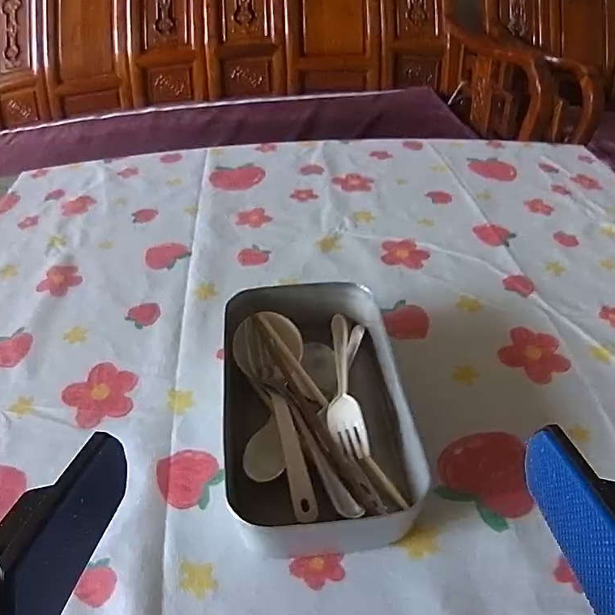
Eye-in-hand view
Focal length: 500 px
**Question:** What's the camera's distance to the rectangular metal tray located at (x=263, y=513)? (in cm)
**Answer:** 31.1cm

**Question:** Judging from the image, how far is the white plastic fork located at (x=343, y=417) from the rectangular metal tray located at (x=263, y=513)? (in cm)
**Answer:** 8.6cm

